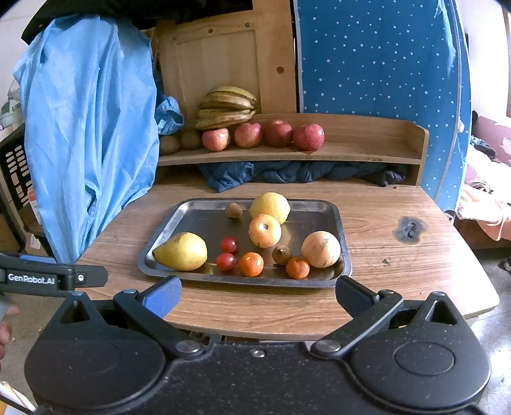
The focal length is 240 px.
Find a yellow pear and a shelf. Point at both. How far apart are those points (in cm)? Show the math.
Yellow pear: at (182, 251), depth ≈ 29.4 cm
Shelf: at (367, 150), depth ≈ 48.7 cm
Gap across the image ≈ 39.8 cm
Depth gap = 48.7 - 29.4 = 19.3 cm
Total distance = √(gap across the image² + depth gap²) = √(39.8² + 19.3²) = 44.2 cm
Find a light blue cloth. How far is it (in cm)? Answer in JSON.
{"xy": [86, 128], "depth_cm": 34.1}
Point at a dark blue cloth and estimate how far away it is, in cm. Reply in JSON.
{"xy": [287, 174], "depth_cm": 51.6}
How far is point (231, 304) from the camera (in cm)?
27.2
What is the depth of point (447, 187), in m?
0.51
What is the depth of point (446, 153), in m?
0.46
